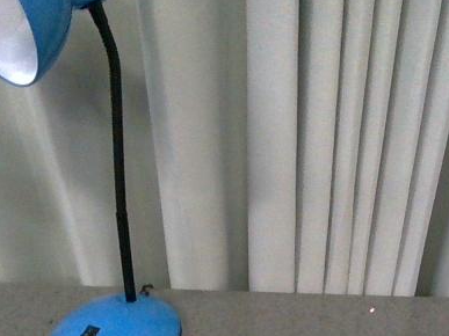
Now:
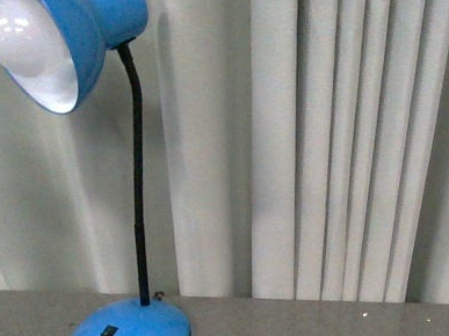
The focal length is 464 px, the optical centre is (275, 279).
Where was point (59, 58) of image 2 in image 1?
[15, 19]
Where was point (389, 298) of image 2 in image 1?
[398, 291]
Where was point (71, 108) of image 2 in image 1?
[33, 78]
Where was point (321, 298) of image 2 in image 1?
[325, 291]
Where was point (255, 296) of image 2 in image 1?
[253, 289]
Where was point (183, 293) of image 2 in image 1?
[174, 286]
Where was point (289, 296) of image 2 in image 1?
[289, 289]
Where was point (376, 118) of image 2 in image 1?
[389, 92]
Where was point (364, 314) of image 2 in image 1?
[371, 310]
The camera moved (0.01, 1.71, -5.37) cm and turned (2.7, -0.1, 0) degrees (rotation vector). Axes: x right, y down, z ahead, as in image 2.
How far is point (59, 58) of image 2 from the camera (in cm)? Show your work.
Match in image 1: (15, 19)
Lens distortion: small
With the camera's turn undone = (15, 19) rotated by (-2.7, 0.1, 0) degrees = (22, 47)
Parallax in x = 22 - 59 = -37 px
Pixels from centre = 22 - 275 = -253 px
Depth = (focal length × move right - pixels from centre × move ahead) / parallax = (464 × 0.01 - (-253) × (-5.37)) / (-37) = (4.64 - 1358.61) / (-37) = -1353.97 / (-37) = 36.6 cm
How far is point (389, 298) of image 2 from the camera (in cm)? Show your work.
Match in image 1: (398, 291)
Lens distortion: small
With the camera's turn undone = (398, 291) rotated by (-2.7, 0.1, 0) degrees = (399, 313)
Parallax in y = 313 - 298 = 15 px
Pixels from centre = 313 - 279 = 34 px
Depth = (focal length × move down - pixels from centre × move ahead) / parallax = (464 × 1.71 - 34 × (-5.37)) / 15 = (793.44 - (-182.58)) / 15 = 976.02 / 15 = 65.1 cm
